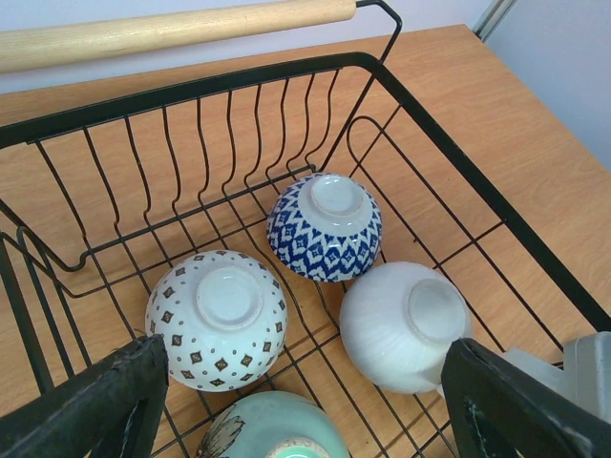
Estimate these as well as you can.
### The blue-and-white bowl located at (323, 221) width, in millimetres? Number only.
102

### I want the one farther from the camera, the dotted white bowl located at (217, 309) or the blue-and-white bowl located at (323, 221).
blue-and-white bowl

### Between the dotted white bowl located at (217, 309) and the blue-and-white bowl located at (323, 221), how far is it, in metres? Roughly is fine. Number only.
0.11

